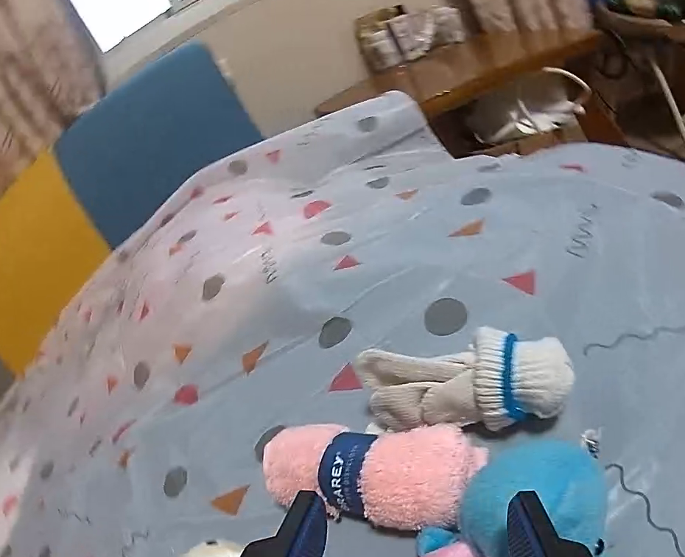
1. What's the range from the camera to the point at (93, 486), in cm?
It's about 38.6 cm away.
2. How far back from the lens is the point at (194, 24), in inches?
Maybe 41.5 in.
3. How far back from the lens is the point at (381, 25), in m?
I'd say 1.128 m.
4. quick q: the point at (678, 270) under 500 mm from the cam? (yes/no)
Yes
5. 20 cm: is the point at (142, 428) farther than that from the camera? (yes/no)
Yes
